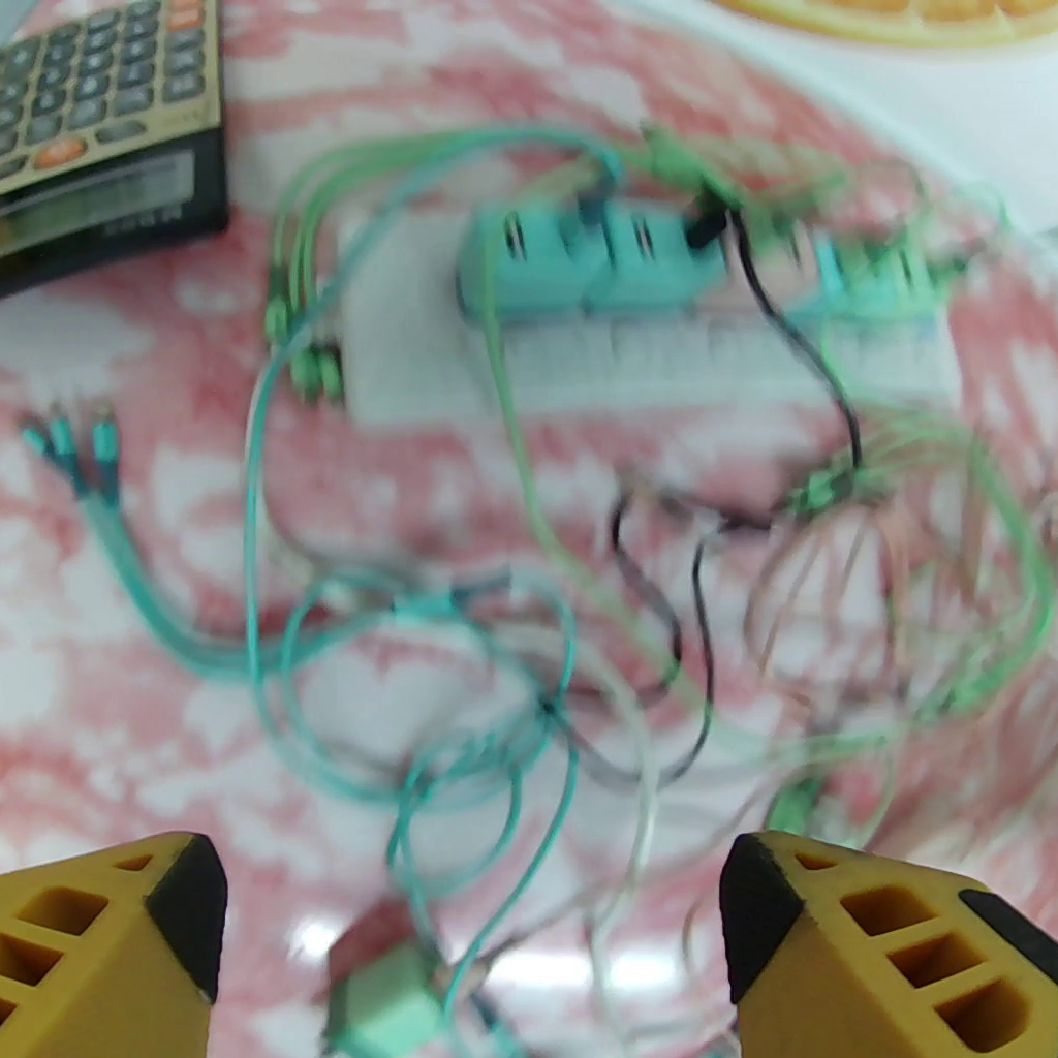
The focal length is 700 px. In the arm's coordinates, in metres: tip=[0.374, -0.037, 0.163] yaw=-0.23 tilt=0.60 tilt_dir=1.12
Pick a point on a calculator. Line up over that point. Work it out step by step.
Calculator: at (66, 156)
Going straight down, the gripper lands at: (368, 706)
Error right in the image ≈ -0.135 m
Error up in the image ≈ 0.212 m
Image right, in the arm's axes = (cos(yaw), sin(yaw)) = (cos(-0.23), sin(-0.23)) = (0.974, -0.228)
Image up, in the arm's axes = (-sin(yaw), cos(yaw)) = (0.228, 0.974)
Move = error right × image right + error up × image up = -0.135 × (0.974, -0.228) + 0.212 × (0.228, 0.974) = (-0.083, 0.237) m
Target = tip + move = (0.374, -0.037) + (-0.083, 0.237) = (0.291, 0.200) m
Distance to move = √((-0.083)² + 0.237²) = 0.251 m
Already lined up (within 0.02 m)? 0.251 ≥ 0.02, so no
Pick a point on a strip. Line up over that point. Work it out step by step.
Strip: at (654, 356)
Going straight down, the gripper lands at: (368, 706)
Error right in the image ≈ 0.101 m
Error up in the image ≈ 0.126 m
Image right, in the arm's axes = (cos(yaw), sin(yaw)) = (cos(-0.23), sin(-0.23)) = (0.974, -0.228)
Image up, in the arm's axes = (-sin(yaw), cos(yaw)) = (0.228, 0.974)
Move = error right × image right + error up × image up = 0.101 × (0.974, -0.228) + 0.126 × (0.228, 0.974) = (0.127, 0.100) m
Target = tip + move = (0.374, -0.037) + (0.127, 0.100) = (0.501, 0.063) m
Distance to move = √(0.127² + 0.100²) = 0.162 m
Already lined up (within 0.02 m)? 0.162 ≥ 0.02, so no
